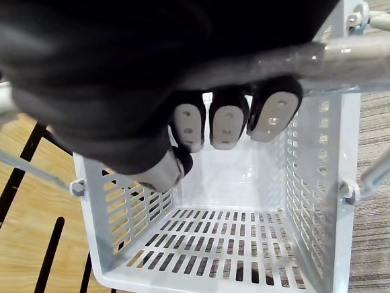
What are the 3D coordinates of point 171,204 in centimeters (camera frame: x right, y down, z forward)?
(-4.6, 11.5, 39.7)

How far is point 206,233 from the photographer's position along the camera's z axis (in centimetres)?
31.8

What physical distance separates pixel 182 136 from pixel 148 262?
231mm

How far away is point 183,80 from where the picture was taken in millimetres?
71

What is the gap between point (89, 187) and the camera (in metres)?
0.215

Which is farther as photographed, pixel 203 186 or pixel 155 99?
pixel 203 186

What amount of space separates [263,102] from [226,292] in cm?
21.3

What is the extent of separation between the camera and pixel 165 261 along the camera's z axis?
0.860ft

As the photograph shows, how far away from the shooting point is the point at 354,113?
0.143 m

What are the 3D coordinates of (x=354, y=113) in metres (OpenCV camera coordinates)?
(0.109, -0.022, 0.143)

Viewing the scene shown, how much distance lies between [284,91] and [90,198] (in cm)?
21.8

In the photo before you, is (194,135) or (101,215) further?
(101,215)

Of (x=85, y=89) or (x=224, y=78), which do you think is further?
(x=224, y=78)

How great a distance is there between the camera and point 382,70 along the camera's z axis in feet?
0.213

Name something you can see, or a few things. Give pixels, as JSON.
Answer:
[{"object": "bare basket wall", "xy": [316, 190]}]

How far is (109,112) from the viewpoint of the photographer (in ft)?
0.186

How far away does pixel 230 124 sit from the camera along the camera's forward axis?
89 millimetres
